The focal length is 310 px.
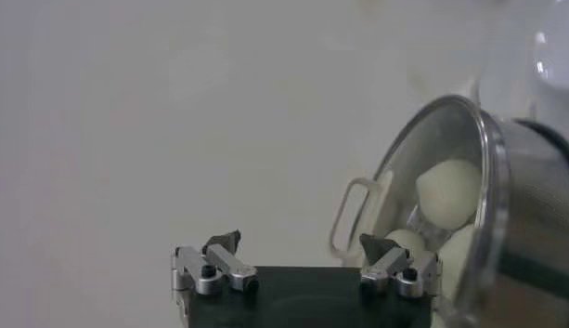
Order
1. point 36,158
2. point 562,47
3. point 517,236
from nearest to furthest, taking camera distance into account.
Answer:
point 517,236
point 562,47
point 36,158

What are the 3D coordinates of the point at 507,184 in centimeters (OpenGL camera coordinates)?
(15.3, -1.4, -20.6)

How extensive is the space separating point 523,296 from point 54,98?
790mm

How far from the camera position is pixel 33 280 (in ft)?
1.951

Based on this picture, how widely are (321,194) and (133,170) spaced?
39.3 cm

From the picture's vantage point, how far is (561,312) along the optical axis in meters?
0.187

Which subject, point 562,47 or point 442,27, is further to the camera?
point 442,27

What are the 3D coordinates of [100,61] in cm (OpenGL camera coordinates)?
(-38.5, 21.4, -64.0)

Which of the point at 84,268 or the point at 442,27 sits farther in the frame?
the point at 442,27

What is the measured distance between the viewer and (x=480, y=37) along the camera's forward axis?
27.30 inches

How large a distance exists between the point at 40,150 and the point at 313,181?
55.8cm

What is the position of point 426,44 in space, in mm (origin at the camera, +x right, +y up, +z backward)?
(325, 273, -687)

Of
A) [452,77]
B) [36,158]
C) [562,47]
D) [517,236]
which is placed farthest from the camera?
[452,77]

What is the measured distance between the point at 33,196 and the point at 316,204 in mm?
567

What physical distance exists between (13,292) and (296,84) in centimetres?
69.4

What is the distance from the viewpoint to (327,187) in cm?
64.9

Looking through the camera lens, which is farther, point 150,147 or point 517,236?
point 150,147

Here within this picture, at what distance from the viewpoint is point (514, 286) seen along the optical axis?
0.188 metres

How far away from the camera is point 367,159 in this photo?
2.150 feet

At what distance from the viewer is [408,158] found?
1.315 feet

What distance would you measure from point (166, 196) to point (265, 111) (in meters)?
0.269

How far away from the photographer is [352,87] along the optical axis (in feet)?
2.197

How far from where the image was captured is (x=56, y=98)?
625 mm
